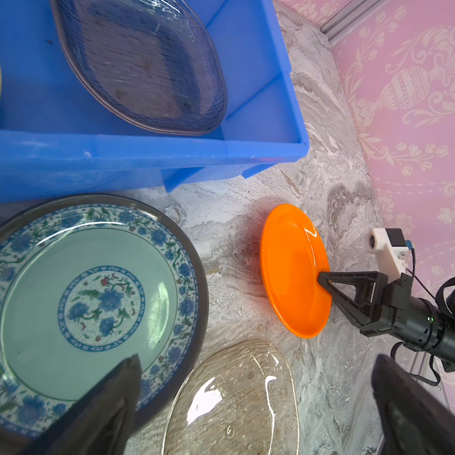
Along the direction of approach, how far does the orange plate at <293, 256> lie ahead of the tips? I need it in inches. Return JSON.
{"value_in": 8.7}
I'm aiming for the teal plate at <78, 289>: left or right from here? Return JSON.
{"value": "left"}
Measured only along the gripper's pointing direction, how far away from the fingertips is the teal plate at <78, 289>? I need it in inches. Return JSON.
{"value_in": 2.8}
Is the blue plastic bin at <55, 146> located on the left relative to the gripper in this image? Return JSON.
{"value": true}
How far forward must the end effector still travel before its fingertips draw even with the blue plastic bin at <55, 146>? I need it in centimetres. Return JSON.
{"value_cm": 3.8}
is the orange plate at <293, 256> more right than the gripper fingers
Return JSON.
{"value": true}
